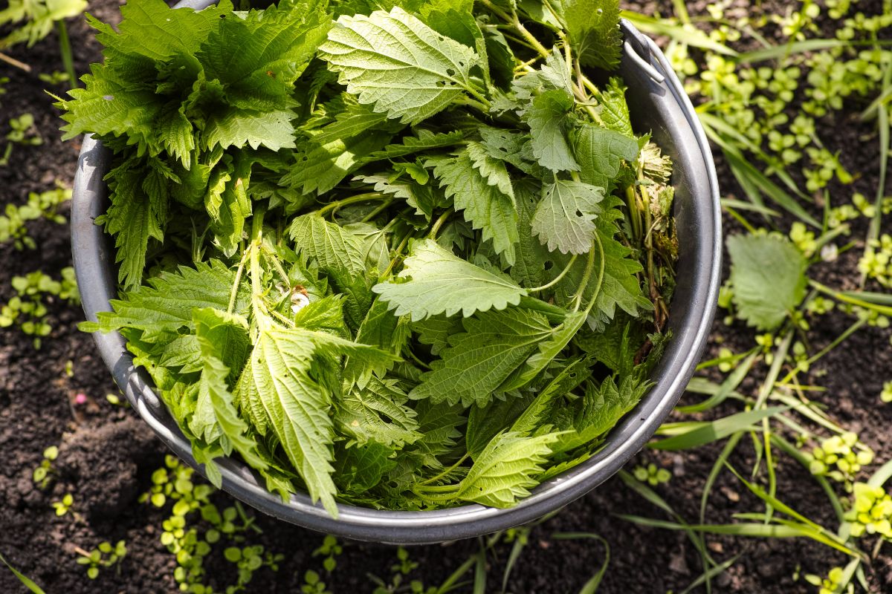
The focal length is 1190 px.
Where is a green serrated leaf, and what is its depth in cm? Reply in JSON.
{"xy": [398, 63], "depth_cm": 49.4}
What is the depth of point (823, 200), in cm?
69.3
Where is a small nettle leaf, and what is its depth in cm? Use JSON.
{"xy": [172, 301], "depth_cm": 48.4}
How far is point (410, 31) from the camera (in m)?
0.493
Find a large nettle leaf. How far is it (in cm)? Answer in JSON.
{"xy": [299, 399], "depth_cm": 46.5}
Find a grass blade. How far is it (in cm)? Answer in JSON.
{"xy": [715, 429], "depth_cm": 63.9}
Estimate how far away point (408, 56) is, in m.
0.494
